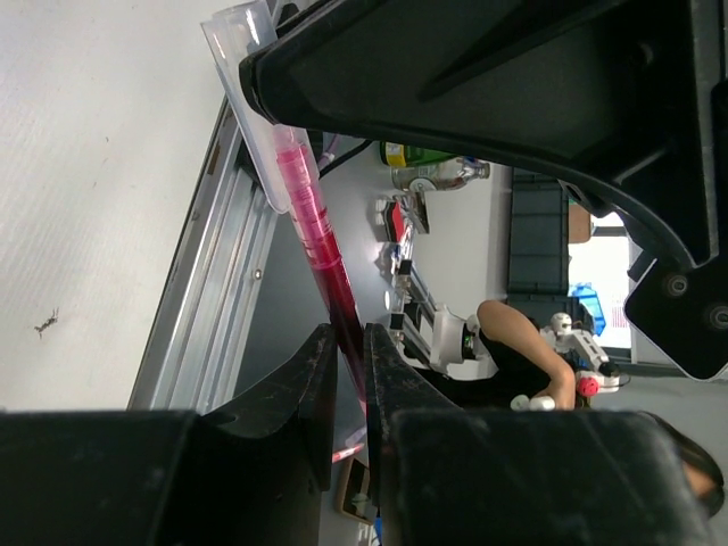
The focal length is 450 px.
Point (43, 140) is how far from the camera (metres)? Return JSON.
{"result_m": 0.233}
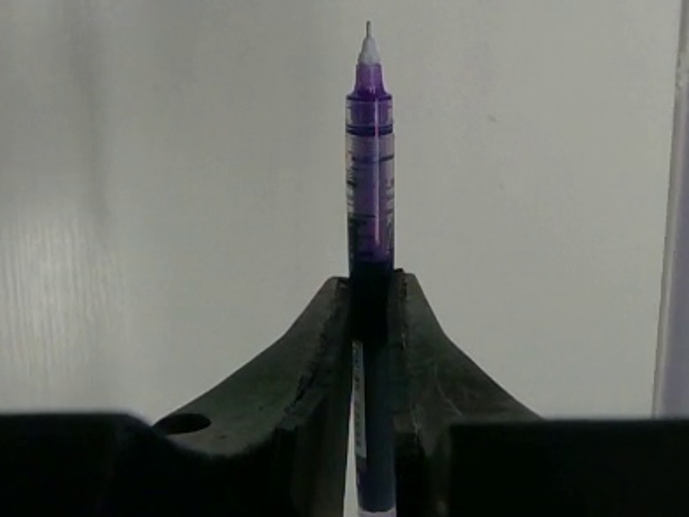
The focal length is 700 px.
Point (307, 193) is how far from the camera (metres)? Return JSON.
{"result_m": 0.383}
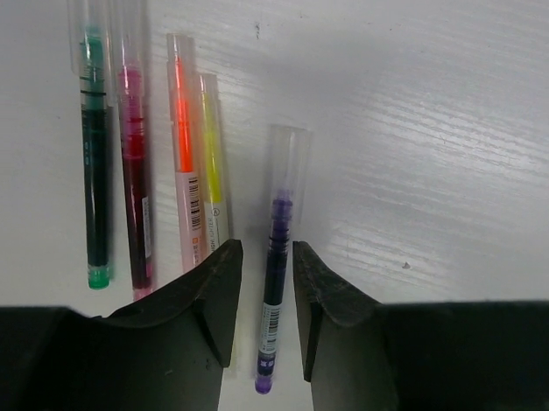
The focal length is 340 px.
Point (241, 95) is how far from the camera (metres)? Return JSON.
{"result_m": 0.138}
